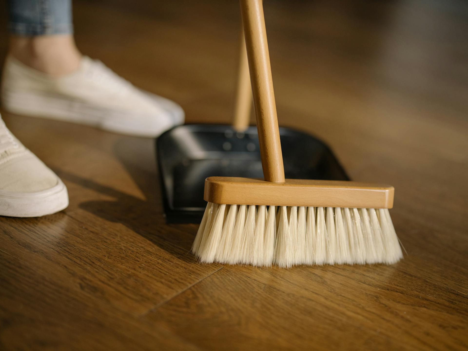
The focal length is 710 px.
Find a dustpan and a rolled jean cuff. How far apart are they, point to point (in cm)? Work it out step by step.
Dustpan: at (230, 155), depth ~ 126.6 cm
Rolled jean cuff: at (39, 29), depth ~ 127.1 cm
Gap in the image plane ~ 40.8 cm
Depth gap = 127.1 - 126.6 = 0.5 cm
Distance = sqrt(gap in the image plane**2 + depth gap**2) = sqrt(40.8**2 + 0.5**2) = 40.8 cm
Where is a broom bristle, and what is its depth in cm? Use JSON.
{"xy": [295, 236], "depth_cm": 93.5}
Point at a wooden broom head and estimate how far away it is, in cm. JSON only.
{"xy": [297, 192], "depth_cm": 92.3}
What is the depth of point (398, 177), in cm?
125.7
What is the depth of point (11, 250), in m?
0.923
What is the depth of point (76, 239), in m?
0.961
